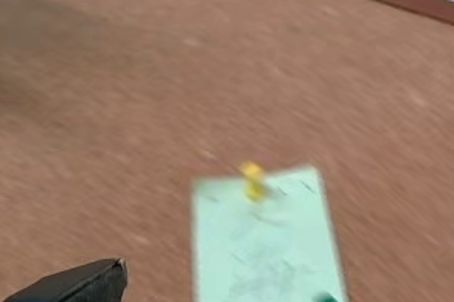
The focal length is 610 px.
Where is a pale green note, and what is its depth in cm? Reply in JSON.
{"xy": [266, 256], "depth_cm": 21.7}
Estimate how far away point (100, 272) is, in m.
0.095
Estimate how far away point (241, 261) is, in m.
0.216
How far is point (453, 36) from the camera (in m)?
0.295
